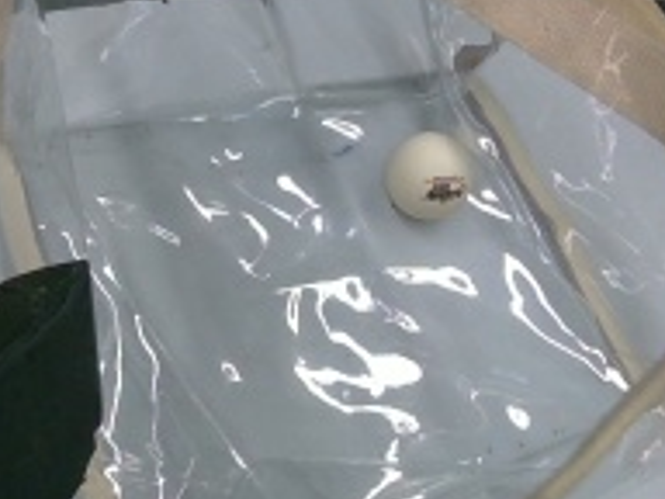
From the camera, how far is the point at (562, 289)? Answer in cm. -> 36.2 cm
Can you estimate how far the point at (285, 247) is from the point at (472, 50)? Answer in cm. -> 12.9 cm
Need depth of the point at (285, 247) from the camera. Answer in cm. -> 33.7 cm
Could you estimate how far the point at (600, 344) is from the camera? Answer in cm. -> 35.2 cm
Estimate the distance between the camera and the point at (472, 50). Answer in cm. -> 35.7 cm
